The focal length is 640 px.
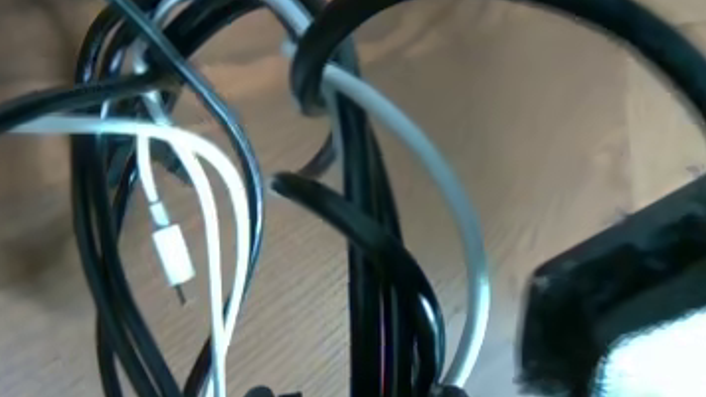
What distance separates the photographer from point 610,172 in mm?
714

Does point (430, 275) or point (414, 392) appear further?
point (430, 275)

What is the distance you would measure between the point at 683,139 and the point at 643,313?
0.781 m

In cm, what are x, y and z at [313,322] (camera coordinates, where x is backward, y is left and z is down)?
(-29.0, 1.8, 5.6)

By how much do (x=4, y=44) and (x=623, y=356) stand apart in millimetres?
178

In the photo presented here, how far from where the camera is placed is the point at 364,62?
0.319 meters

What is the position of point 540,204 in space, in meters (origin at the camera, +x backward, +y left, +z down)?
(-0.533, -0.156, 0.005)

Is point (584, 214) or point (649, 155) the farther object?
point (649, 155)

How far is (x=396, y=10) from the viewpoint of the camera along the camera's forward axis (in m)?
0.343

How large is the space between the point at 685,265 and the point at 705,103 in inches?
0.82

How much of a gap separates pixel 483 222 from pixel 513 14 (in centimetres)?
16.2

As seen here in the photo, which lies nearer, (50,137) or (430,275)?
(50,137)

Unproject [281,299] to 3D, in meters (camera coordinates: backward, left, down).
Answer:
(-0.272, 0.030, 0.043)

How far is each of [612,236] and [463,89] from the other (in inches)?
13.62

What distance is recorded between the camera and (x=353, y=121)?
0.108 m

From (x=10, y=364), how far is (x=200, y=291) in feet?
0.230

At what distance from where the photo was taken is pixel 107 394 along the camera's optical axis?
0.195 metres

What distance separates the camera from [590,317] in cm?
6.7

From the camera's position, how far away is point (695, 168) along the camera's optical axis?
0.754 meters

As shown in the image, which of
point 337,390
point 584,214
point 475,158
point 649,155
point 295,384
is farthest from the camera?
point 649,155

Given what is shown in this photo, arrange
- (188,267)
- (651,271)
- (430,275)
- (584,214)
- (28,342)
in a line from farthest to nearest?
1. (584,214)
2. (430,275)
3. (188,267)
4. (28,342)
5. (651,271)

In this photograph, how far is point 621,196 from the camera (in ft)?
2.487

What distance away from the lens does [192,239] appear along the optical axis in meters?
0.232
